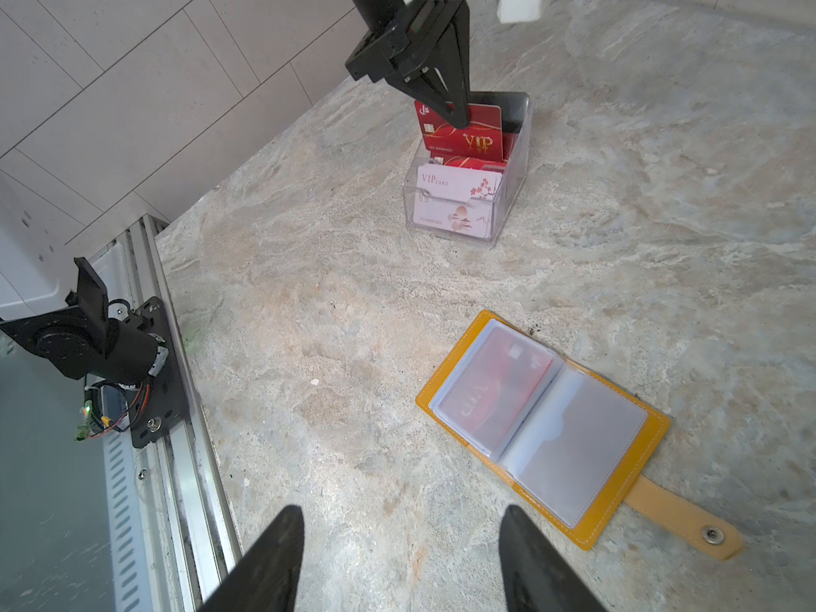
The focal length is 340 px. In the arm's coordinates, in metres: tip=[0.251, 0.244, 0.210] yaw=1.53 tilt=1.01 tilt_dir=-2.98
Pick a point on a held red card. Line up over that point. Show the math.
Held red card: at (473, 138)
Going straight down, the gripper lands at: (471, 532)
Error right in the image ≈ 0.047 m
Error up in the image ≈ 0.316 m
Image right, in the arm's axes = (cos(yaw), sin(yaw)) = (cos(1.53), sin(1.53)) = (0.041, 0.999)
Image up, in the arm's axes = (-sin(yaw), cos(yaw)) = (-0.999, 0.041)
Move = error right * image right + error up * image up = 0.047 * (0.041, 0.999) + 0.316 * (-0.999, 0.041) = (-0.314, 0.060) m
New position = tip + move = (0.251, 0.244) + (-0.314, 0.060) = (-0.063, 0.304) m
Length of the move = sqrt((-0.314)^2 + 0.060^2) = 0.320 m
Lined up to begin with (within 0.02 m)? 0.320 >= 0.02, so no
